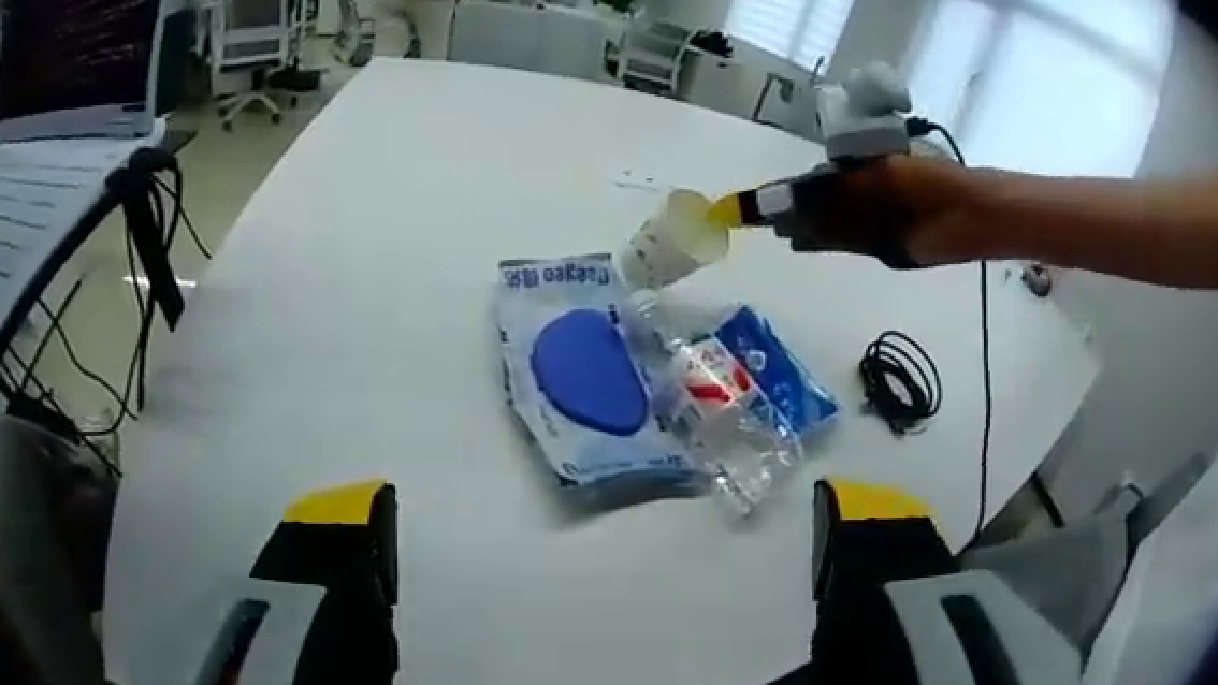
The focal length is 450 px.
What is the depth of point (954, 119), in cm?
201.1
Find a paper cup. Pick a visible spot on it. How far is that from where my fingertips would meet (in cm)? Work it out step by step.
Where the fingertips would meet: at (597, 465), depth: about 12.4 cm
Paper cup: at (675, 241), depth: about 35.1 cm
Forward = object depth - fingertip depth = 35.1 - 12.4 = 22.7 cm
Right of the fingertips: about 5.7 cm
Down from the fingertips: about -8.9 cm
Distance = sqrt(forward^2 + right^2 + down^2) = sqrt(22.7^2 + 5.7^2 + (-8.9)^2) = 25.0 cm
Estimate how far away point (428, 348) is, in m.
0.30
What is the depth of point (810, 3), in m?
3.00
